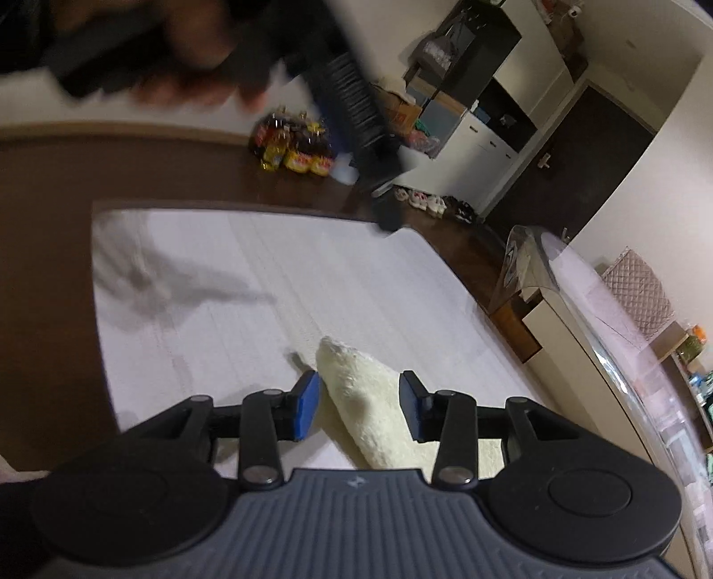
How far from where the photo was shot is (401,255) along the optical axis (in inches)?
14.89

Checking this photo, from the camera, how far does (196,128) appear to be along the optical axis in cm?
153.7

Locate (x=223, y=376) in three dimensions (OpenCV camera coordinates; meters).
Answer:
(-0.074, 0.040, 0.167)

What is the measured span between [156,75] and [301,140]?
1809 millimetres

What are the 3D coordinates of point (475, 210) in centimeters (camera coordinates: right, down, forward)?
(118.3, -93.8, 316.5)

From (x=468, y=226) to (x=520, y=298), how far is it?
285.4 centimetres

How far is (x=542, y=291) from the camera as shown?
14.15 inches

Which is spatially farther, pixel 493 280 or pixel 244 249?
pixel 493 280

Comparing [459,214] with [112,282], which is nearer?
[112,282]

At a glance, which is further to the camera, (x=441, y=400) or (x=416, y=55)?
(x=416, y=55)

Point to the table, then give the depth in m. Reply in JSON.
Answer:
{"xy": [268, 276], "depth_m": 0.237}

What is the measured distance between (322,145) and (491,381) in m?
1.819

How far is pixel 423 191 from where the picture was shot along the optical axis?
2.576 meters

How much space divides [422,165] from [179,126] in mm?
1690

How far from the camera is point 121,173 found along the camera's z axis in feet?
3.627

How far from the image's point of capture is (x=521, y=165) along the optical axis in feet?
9.385

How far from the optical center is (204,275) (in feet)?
0.673

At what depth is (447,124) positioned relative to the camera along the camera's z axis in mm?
2132
